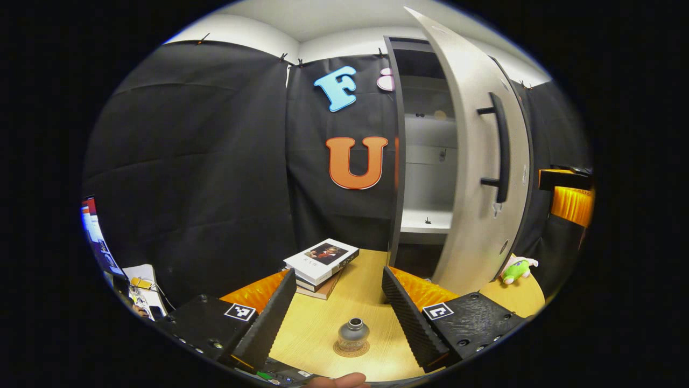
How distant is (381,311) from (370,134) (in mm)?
827

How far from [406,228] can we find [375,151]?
516 millimetres

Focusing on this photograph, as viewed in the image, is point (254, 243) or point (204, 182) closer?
point (204, 182)

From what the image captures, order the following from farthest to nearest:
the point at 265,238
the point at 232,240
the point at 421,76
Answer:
the point at 265,238 > the point at 232,240 > the point at 421,76

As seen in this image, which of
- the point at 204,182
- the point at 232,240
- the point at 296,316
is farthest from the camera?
the point at 232,240

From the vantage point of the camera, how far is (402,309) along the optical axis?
87 millimetres

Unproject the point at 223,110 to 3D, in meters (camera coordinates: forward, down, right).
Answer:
(0.547, -0.445, -0.540)

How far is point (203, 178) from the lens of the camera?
0.564 meters

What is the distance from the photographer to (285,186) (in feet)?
2.906

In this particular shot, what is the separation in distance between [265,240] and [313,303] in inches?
19.87

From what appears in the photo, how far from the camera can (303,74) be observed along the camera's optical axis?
797 mm

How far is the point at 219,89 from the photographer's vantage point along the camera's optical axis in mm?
479

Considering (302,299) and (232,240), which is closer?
(302,299)

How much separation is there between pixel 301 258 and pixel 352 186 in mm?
448

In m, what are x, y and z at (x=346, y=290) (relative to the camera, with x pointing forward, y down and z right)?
(0.528, 0.379, 0.015)

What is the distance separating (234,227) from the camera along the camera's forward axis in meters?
0.703

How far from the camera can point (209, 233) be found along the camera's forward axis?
1.994 feet

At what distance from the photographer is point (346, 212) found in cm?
86.2

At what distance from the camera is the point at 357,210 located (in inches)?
33.00

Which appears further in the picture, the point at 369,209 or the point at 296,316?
the point at 369,209

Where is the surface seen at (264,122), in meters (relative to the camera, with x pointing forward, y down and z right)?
(0.730, -0.426, -0.393)

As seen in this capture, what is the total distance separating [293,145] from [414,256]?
2.730ft

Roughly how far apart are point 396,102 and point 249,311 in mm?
417
